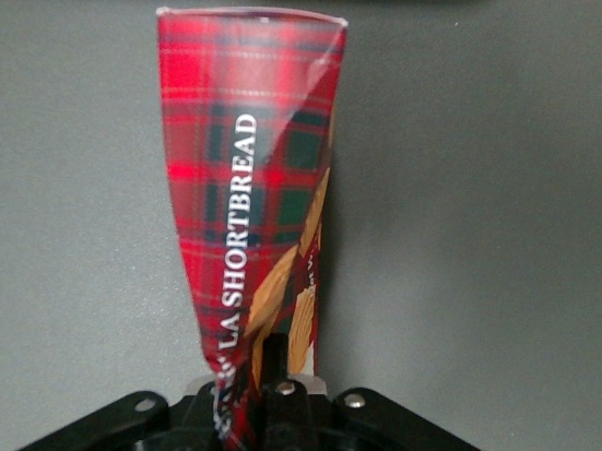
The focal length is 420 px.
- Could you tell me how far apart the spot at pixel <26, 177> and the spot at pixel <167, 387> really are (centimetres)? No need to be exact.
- 12 centimetres or so.
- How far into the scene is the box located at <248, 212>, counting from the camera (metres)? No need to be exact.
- 0.09 metres from the camera.
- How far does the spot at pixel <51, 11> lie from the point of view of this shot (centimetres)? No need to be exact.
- The depth is 18 centimetres.
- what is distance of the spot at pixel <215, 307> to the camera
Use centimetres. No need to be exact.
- Somewhere near 9 centimetres.
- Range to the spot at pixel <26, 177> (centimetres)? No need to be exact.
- Close to 19 centimetres.
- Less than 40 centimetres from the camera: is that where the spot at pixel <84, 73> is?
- yes
